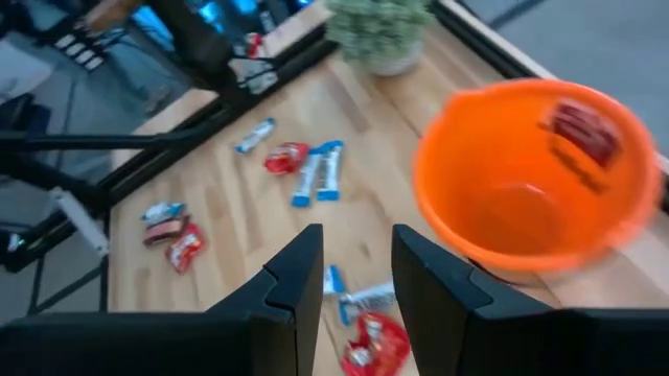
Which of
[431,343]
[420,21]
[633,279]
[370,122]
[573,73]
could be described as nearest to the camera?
[431,343]

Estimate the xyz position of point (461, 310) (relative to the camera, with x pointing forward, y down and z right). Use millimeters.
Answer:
(64, 23, 24)

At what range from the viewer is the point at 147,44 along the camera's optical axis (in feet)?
4.987

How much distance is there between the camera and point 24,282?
2.180 metres

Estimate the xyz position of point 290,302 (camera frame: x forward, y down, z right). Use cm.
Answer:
(6.1, 2.1, -0.8)

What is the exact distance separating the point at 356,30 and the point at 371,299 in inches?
13.66

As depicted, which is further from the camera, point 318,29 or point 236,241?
point 318,29

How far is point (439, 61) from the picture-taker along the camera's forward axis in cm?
51.5

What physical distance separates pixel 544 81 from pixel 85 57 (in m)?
1.862

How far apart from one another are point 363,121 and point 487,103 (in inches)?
9.21

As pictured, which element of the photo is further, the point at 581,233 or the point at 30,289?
the point at 30,289

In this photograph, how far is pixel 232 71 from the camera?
0.608 metres

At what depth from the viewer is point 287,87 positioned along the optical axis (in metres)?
0.637

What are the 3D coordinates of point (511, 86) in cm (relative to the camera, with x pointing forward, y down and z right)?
(29.9, -8.8, 15.8)

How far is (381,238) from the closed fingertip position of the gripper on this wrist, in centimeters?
32.6

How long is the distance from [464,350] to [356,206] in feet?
1.311

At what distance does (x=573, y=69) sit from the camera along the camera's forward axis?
4.242ft

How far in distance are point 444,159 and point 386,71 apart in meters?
0.237

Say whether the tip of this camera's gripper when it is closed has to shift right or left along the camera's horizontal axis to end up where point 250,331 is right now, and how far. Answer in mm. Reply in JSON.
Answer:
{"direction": "left", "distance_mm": 19}

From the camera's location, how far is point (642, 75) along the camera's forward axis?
46.38 inches

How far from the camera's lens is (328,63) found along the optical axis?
620mm

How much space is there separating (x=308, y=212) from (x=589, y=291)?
0.332m

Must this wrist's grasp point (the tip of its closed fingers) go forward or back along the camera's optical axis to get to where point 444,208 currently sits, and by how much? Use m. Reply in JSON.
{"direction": "forward", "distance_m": 0.212}

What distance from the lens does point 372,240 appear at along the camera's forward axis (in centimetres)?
43.1

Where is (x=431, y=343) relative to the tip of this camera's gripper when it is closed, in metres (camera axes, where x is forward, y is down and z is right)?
(-0.032, 0.017, 0.012)

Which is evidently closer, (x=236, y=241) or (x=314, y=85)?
(x=236, y=241)

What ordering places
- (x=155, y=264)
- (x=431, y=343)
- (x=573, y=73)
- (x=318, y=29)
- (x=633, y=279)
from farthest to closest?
(x=573, y=73)
(x=318, y=29)
(x=155, y=264)
(x=633, y=279)
(x=431, y=343)
